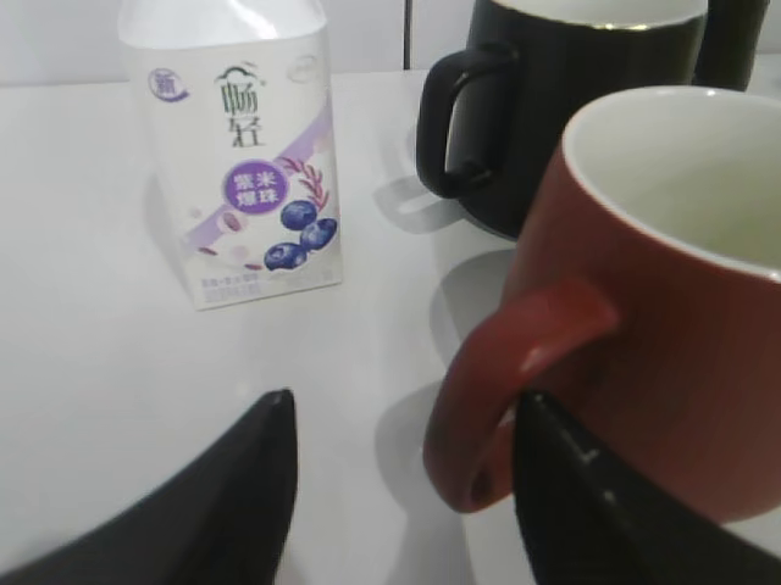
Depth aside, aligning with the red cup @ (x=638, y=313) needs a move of 4.6 cm to the right and 2.3 cm up.
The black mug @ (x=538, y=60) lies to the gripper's right.
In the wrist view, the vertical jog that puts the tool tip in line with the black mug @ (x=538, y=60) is 6.6 cm up.
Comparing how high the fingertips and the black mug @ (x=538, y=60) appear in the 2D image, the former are lower.
